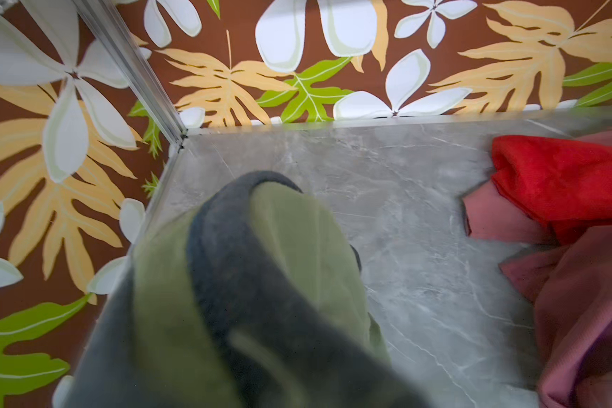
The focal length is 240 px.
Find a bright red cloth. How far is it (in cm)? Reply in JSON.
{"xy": [552, 176], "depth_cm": 28.4}
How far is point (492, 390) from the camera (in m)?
0.238
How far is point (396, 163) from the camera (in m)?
0.391
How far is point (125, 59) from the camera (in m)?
0.416
